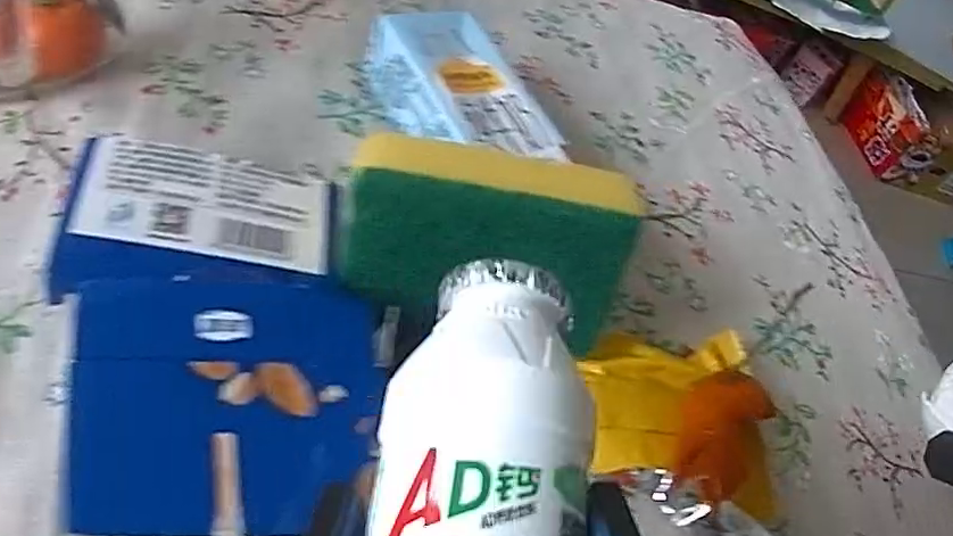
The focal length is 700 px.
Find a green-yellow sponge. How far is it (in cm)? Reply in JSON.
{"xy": [428, 206], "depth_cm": 19.7}
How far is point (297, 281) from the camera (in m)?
0.207
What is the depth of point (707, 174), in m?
0.343
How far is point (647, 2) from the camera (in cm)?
43.1
